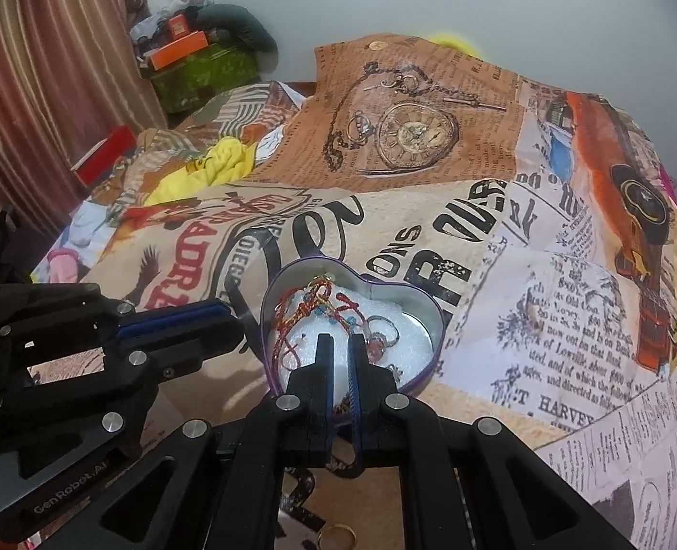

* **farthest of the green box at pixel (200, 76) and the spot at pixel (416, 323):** The green box at pixel (200, 76)
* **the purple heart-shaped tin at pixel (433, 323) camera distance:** 0.153 m
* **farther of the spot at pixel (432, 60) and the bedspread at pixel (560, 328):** The spot at pixel (432, 60)
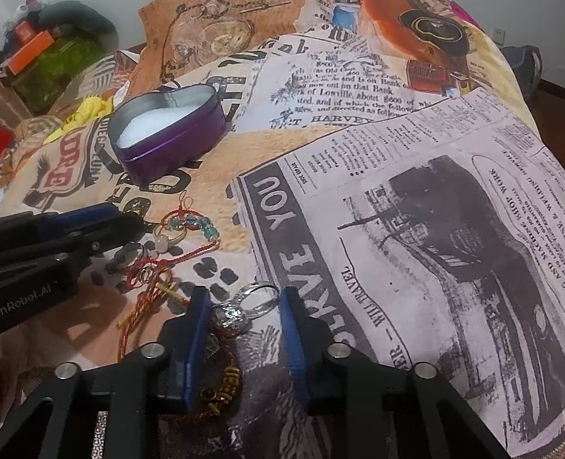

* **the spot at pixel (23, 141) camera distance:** 0.650 m
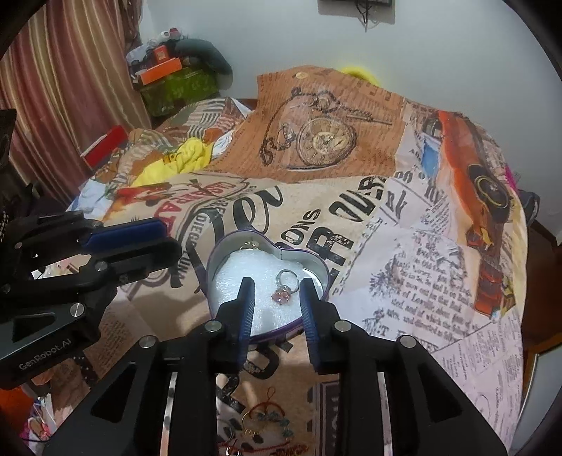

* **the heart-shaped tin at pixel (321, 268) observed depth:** 0.172 m
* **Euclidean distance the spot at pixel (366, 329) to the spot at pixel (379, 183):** 0.194 m
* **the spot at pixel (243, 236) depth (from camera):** 0.196 m
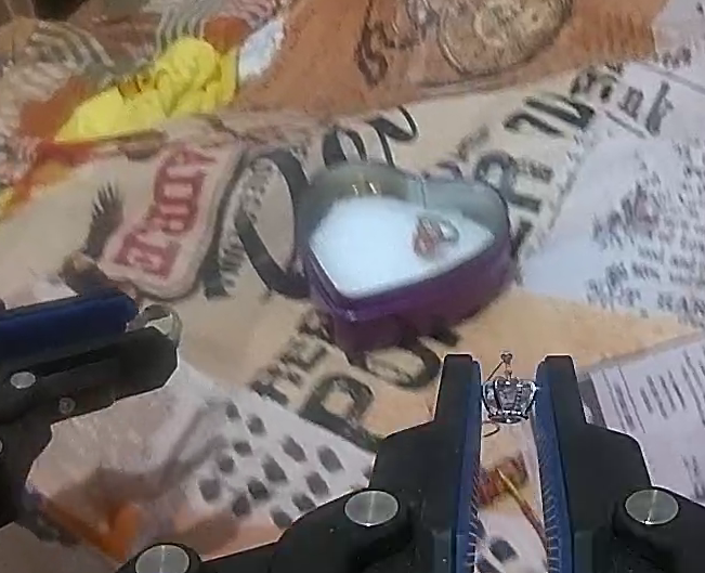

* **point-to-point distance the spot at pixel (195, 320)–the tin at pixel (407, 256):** 0.122 m
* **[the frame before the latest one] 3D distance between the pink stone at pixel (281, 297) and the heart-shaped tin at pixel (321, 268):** 0.041 m
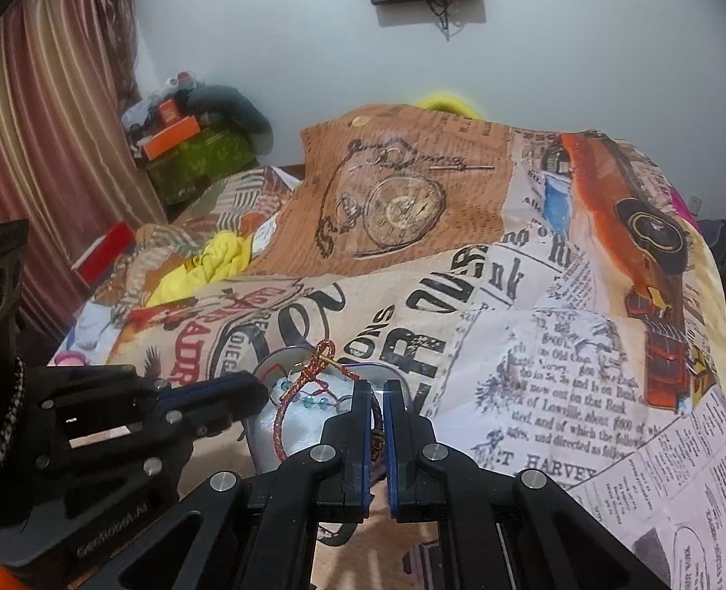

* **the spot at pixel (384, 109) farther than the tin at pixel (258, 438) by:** 0.421 m
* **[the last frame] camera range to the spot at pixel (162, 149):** 1.133 m
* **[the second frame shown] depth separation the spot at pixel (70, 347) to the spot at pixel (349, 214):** 0.051 m
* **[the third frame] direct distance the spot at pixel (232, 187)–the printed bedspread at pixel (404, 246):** 0.300 m
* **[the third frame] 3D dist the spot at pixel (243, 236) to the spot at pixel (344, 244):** 0.098 m
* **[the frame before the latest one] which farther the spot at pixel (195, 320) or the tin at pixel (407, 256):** The spot at pixel (195, 320)
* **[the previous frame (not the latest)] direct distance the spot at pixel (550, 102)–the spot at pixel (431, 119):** 0.081 m
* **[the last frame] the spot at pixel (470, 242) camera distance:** 0.357 m
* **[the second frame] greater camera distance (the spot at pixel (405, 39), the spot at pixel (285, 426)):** The spot at pixel (405, 39)
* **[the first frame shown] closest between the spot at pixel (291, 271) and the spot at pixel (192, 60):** The spot at pixel (291, 271)
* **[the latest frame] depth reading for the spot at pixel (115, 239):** 0.900 m
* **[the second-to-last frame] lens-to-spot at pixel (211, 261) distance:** 0.383 m
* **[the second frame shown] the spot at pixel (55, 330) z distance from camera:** 0.110 m
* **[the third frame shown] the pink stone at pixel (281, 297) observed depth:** 0.163 m
